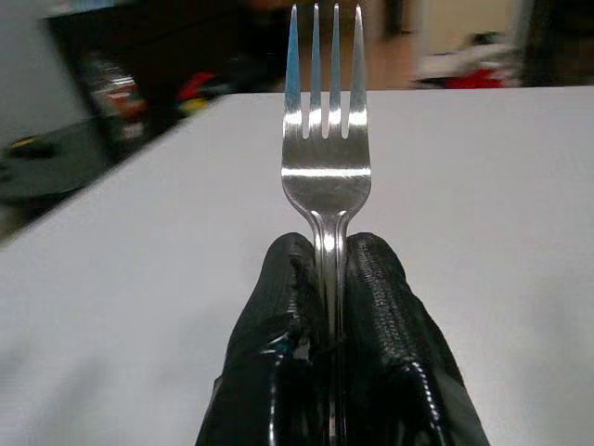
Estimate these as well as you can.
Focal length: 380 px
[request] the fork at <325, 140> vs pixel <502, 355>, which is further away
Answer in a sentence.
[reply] Between the fork at <325, 140> and pixel <502, 355>, the more distant from the lens is pixel <502, 355>.
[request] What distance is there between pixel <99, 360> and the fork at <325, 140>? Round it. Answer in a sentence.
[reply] Between pixel <99, 360> and the fork at <325, 140>, the distance is 21 cm.
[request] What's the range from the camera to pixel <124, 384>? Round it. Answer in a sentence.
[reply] From the lens, pixel <124, 384> is about 22 cm away.
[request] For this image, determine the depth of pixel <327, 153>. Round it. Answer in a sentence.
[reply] Pixel <327, 153> has a depth from the camera of 11 cm.
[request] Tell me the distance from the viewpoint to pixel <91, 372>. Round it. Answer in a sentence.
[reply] The camera sees pixel <91, 372> at a depth of 23 cm.
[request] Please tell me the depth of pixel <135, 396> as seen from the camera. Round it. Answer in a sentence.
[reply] From the lens, pixel <135, 396> is about 21 cm away.
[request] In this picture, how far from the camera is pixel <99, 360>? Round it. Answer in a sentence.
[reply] From the lens, pixel <99, 360> is about 24 cm away.
